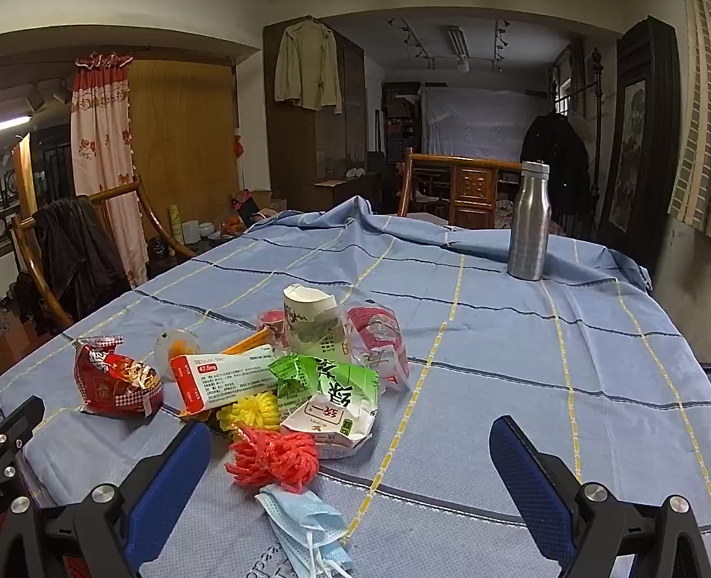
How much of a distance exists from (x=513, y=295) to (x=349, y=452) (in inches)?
15.30

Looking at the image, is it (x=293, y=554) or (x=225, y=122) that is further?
(x=225, y=122)

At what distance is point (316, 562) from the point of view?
14.4 centimetres

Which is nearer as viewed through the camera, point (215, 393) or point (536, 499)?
point (536, 499)

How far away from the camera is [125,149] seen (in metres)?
1.56

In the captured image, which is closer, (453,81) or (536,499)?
(536,499)

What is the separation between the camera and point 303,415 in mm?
227

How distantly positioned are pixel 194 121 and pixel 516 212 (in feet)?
7.68

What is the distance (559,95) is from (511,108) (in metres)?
1.04

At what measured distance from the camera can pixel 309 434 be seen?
22.1 centimetres

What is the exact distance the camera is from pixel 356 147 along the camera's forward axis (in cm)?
316.3

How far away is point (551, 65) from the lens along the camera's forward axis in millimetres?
3398

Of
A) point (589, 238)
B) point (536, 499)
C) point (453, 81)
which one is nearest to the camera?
point (536, 499)

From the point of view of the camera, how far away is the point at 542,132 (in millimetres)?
2061

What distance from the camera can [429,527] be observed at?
17.8 centimetres

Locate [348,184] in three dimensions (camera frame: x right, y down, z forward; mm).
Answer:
(-54, -862, 2734)

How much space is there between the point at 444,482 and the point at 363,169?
3.39 meters

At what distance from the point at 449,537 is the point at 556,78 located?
205.02 inches

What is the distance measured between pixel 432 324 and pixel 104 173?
1.94 meters

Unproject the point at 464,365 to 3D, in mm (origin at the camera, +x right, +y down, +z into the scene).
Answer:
(114, 78, 341)

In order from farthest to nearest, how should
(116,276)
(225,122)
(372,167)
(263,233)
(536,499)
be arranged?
1. (372,167)
2. (225,122)
3. (116,276)
4. (263,233)
5. (536,499)

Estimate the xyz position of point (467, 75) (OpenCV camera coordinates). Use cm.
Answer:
(167.7, -327.2, 427.9)

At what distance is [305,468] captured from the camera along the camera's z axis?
18.3cm
